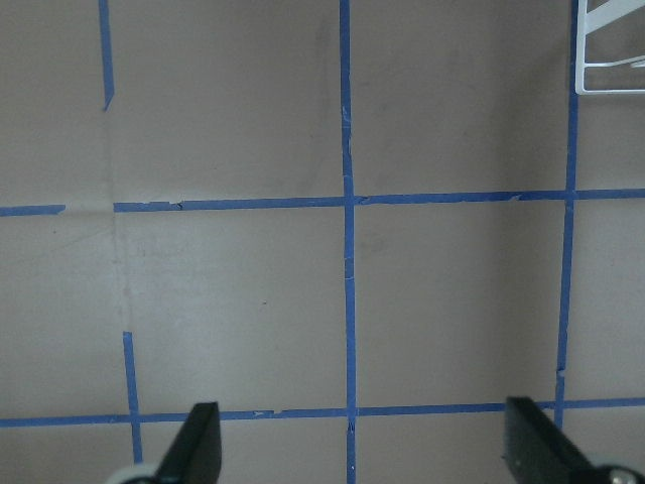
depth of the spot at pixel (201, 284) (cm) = 51
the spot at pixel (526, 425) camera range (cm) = 13
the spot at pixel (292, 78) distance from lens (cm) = 48
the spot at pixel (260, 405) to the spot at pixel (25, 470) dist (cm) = 28
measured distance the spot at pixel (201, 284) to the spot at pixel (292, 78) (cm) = 24
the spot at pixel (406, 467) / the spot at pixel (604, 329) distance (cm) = 27
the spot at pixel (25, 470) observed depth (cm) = 54
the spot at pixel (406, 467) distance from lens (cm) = 54
